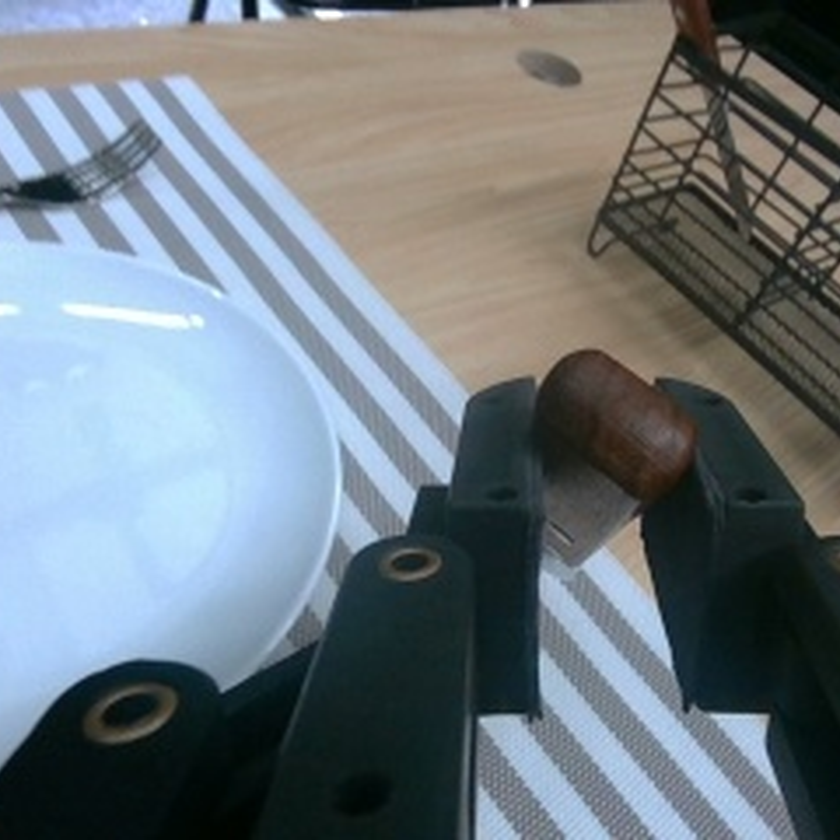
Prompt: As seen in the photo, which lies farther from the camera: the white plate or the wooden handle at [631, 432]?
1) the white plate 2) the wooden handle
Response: 1

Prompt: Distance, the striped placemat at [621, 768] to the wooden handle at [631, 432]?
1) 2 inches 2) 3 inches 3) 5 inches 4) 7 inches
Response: 4

